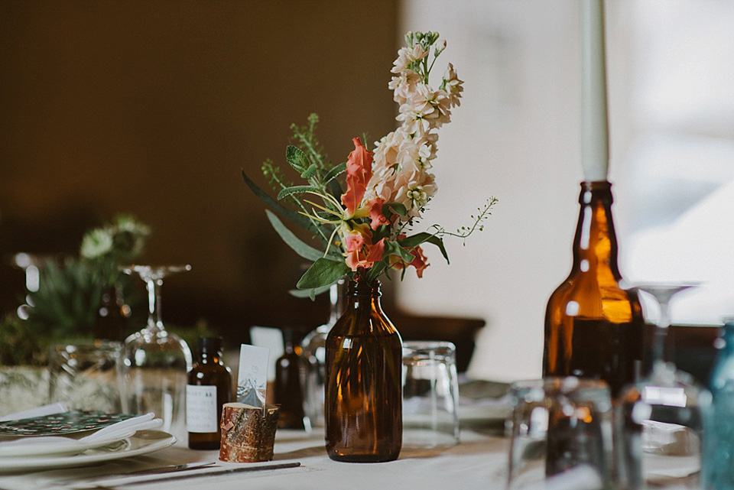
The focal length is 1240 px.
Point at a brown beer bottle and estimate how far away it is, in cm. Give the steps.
Pixel: (595, 304)
Edges: (595, 182), (613, 396)
Apparent size = √((613 - 595)² + (396 - 182)²) = 215 px
True size ≈ 18.2 cm
Distance = focal length · true size / apparent size = 1240 · 18.2 / 215 = 105.0 cm
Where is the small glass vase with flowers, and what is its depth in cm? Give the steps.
Pixel: (368, 246)
Edges: (341, 460), (408, 32)
Apparent size = √((408 - 341)² + (460 - 32)²) = 433 px
True size ≈ 39.0 cm
Distance = focal length · true size / apparent size = 1240 · 39.0 / 433 = 111.7 cm
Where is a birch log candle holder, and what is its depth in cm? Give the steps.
Pixel: (248, 433)
Edges: (229, 462), (266, 405)
Apparent size = √((266 - 229)² + (462 - 405)²) = 68 px
True size ≈ 6.1 cm
Distance = focal length · true size / apparent size = 1240 · 6.1 / 68 = 111.2 cm
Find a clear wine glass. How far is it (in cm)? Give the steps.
Pixel: (156, 359)
Edges: (151, 266), (164, 429)
Apparent size = √((164 - 151)² + (429 - 266)²) = 164 px
True size ≈ 18.0 cm
Distance = focal length · true size / apparent size = 1240 · 18.0 / 164 = 136.1 cm
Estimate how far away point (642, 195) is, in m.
1.664
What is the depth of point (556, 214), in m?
1.795
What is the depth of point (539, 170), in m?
1.815
